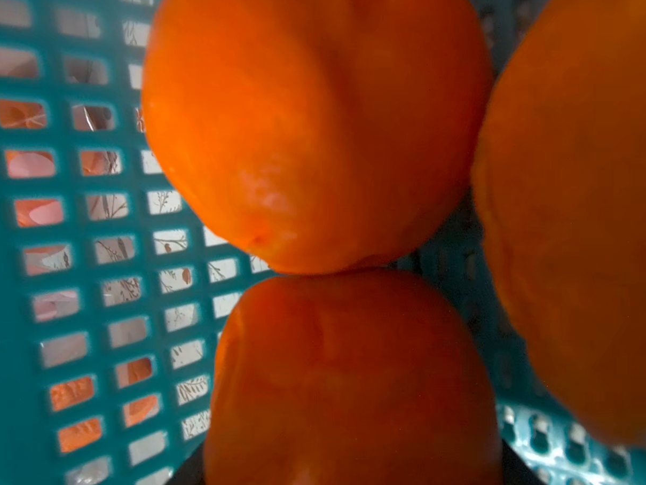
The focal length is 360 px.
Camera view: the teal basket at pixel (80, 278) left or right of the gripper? left
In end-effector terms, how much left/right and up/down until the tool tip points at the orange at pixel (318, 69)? 0.3 inches left, then 3.4 inches up
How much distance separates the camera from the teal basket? 3.6 inches
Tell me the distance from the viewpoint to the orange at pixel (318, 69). 2.1 inches
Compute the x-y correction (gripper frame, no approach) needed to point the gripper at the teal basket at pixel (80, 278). 2.8 inches left, then 1.6 inches up
